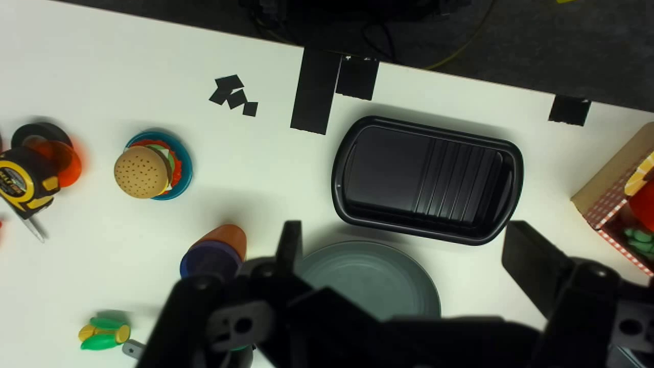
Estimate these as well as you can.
**how long the ribbed black tray at (426, 181) in real life
Report lengths in millimetres. A rough figure will do.**
261 mm.

**is the ribbed black tray at (426, 181) over 260 mm wide
Answer yes or no.**
No.

**From the camera, how far is the ribbed black tray at (426, 181)? Report lengths in millimetres. A rough figure will do.**
531 mm.

**Checking: how far is the toy burger at (143, 171) from the tape measure at (23, 184)? Report lengths in millimetres. A rough figure will do.**
153 mm.

